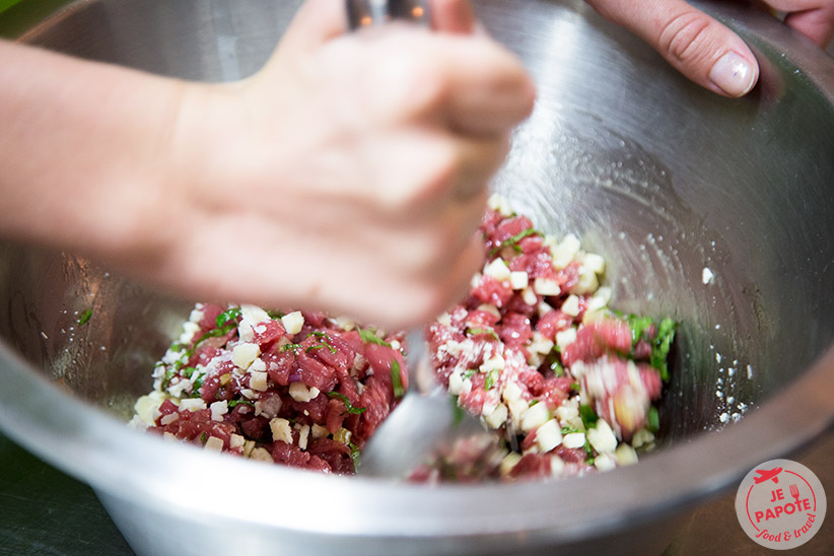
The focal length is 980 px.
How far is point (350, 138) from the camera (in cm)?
22.7
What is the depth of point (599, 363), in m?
0.371
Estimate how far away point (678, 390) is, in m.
0.362
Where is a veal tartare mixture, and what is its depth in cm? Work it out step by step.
Position in the image: (477, 351)
Edge pixels: (136, 404), (668, 351)
Span in the image = √((668 - 136)² + (404 - 351)²) = 535 px
Actual span ≈ 20.0 cm
Depth = focal length · actual span / span in the image = 980 · 20.0 / 535 = 36.6 cm
